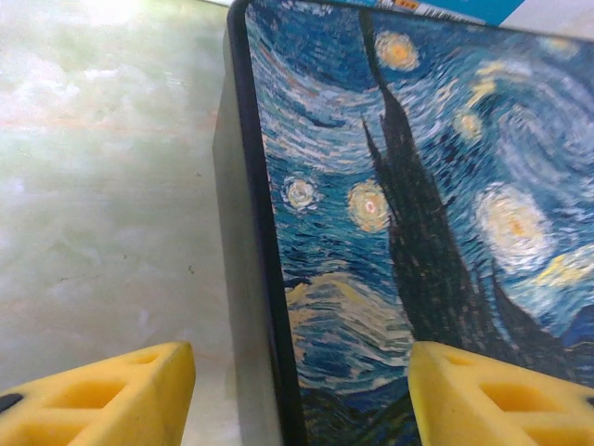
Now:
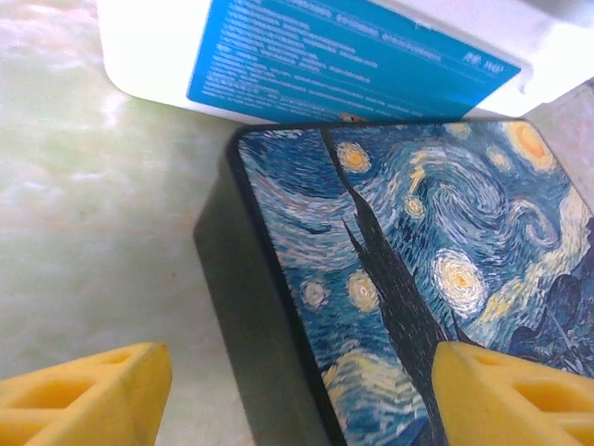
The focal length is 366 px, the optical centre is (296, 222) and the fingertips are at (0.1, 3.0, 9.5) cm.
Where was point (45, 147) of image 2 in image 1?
[56, 43]
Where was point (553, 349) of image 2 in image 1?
out of view
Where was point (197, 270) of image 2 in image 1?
[212, 170]
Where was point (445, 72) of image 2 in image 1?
out of view
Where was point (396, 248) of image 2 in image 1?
[430, 167]
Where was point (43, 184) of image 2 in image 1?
[57, 81]
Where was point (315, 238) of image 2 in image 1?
[318, 131]
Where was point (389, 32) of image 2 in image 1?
out of view
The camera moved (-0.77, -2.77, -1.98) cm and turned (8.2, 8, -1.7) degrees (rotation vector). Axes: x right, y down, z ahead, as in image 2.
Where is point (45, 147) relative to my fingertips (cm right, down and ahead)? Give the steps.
Match in image 1: (56, 43)
Lens distortion: small
Without the rotation = (56, 43) rotated by (-8.2, -8, 1.7) degrees = (-1, 81)
Parallax in y = 81 - 147 = -66 px
Pixels from centre = 81 - 222 = -141 px
Depth = (focal length × move down - pixels from centre × move ahead) / parallax = (366 × (-2.77) - (-141) × (-1.98)) / (-66) = (-1013.82 - 279.18) / (-66) = -1293 / (-66) = 19.6 cm
Right of the camera ≈ -13.7 cm
Down from the camera ≈ -4.1 cm
From the fingertips = (right, down, depth) - fingertips = (-13.7, -4.1, 19.6) - (0.1, 3.0, 9.5) = (-13.8, -7.1, 10.1) cm
Between the fingers? no
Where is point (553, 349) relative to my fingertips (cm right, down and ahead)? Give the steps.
Match in image 1: out of view, so can't triangulate
Estimated depth ≈ 16.7 cm
Right of the camera ≈ 11.9 cm
Down from the camera ≈ 5.9 cm
From the fingertips = (right, down, depth) - fingertips = (11.9, 5.9, 16.7) - (0.1, 3.0, 9.5) = (11.8, 2.9, 7.2) cm
Between the fingers? no
